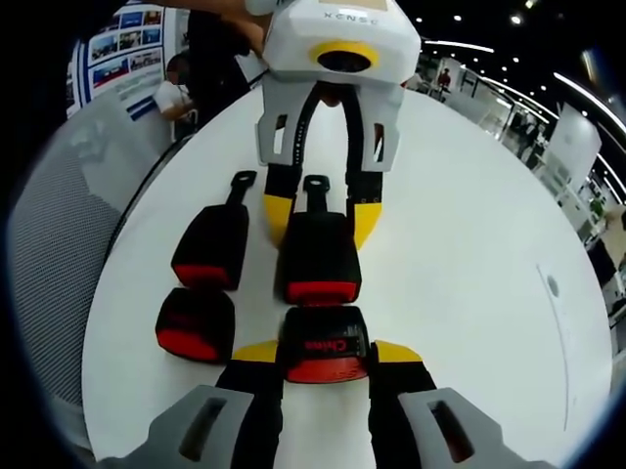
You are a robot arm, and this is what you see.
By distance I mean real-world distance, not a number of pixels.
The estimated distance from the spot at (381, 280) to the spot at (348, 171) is 90 millimetres.
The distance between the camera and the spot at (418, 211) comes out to 220 millimetres.
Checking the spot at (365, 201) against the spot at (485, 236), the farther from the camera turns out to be the spot at (485, 236).
